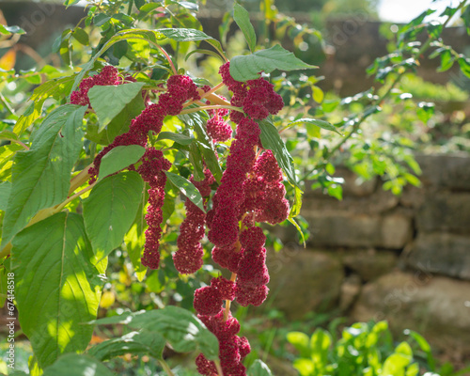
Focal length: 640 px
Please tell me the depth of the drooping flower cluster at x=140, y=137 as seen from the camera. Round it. It's about 0.64 meters away.
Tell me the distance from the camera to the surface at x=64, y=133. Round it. 0.60 meters.
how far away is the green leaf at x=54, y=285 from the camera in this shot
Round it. It's roughly 0.63 meters from the lens.
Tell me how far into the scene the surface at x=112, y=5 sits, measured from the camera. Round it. Approximately 0.85 meters.
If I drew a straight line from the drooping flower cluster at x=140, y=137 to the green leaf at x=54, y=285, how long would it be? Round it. roughly 0.17 meters
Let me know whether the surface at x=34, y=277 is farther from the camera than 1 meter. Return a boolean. false
